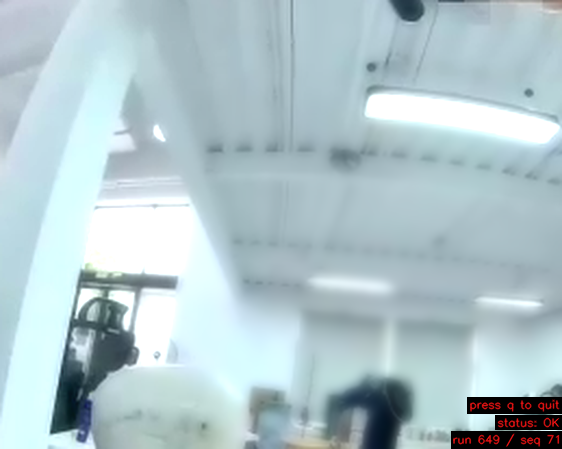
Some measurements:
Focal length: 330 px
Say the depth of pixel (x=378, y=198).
~3.28 meters.

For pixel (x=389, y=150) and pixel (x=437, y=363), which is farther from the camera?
Pixel (x=437, y=363).

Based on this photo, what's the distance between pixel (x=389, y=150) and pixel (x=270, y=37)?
~1.24 meters.

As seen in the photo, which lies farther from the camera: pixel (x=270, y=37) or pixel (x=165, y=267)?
Pixel (x=165, y=267).

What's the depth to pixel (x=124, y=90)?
~1.12 meters.

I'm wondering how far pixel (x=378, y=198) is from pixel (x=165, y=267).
~4.17 meters.

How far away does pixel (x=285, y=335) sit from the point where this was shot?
~5.29 meters.

